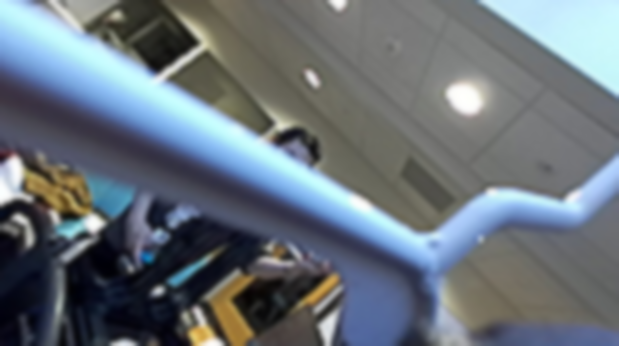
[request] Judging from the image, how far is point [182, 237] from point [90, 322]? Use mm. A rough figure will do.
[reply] Point [90, 322] lies at a distance from point [182, 237] of about 324 mm.
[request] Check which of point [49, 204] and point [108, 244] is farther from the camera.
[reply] Between point [49, 204] and point [108, 244], the one lying at greater depth is point [49, 204].
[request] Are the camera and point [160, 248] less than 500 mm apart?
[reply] Nope.
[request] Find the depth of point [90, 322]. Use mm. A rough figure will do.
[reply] Looking through the camera, point [90, 322] is about 870 mm away.
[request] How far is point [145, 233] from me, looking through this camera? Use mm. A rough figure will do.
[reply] Relative to the camera, point [145, 233] sits at a depth of 1055 mm.
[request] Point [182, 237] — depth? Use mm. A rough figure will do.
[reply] From where the picture was taken, point [182, 237] is about 1064 mm away.
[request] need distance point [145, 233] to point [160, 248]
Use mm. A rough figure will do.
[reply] The distance separating point [145, 233] and point [160, 248] is roughly 67 mm.
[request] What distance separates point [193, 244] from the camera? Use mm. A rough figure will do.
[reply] The estimated depth of point [193, 244] from the camera is 1078 mm.
